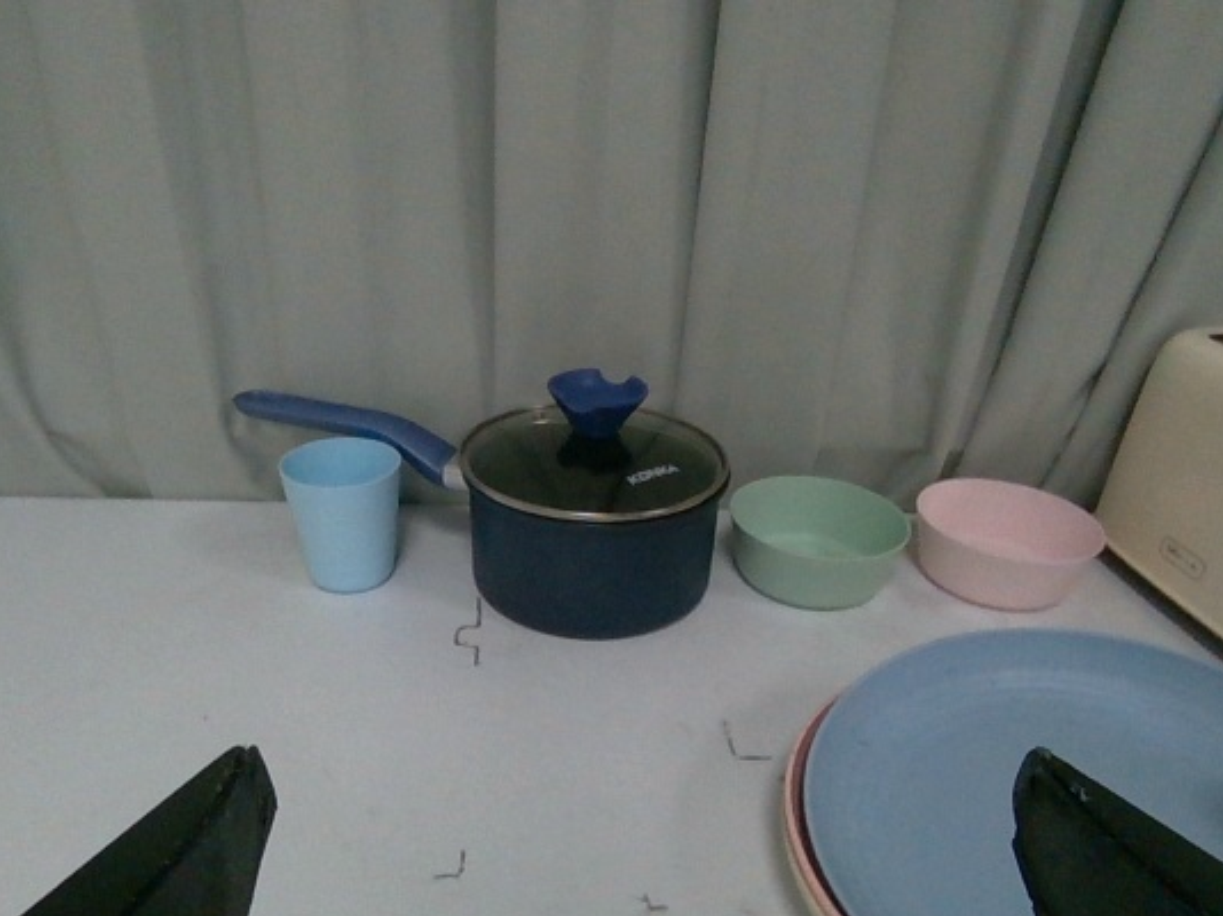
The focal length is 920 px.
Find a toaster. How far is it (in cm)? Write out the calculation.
Pixel: (1185, 509)
Endpoints: (1185, 333), (1185, 610)
Size in pixels = 610 - 333 = 277 px
True size ~ 18.1 cm
Depth = focal length * true size / size in pixels = 920 * 18.1 / 277 = 60.1 cm
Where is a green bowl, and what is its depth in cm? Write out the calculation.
Pixel: (839, 566)
Endpoints: (734, 542), (905, 542)
Size in pixels = 905 - 734 = 171 px
True size ~ 11.1 cm
Depth = focal length * true size / size in pixels = 920 * 11.1 / 171 = 59.7 cm
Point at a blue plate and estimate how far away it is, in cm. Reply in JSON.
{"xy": [919, 749], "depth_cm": 45.6}
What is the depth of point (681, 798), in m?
0.445
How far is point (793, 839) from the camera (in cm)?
39.4
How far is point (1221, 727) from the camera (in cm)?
46.8
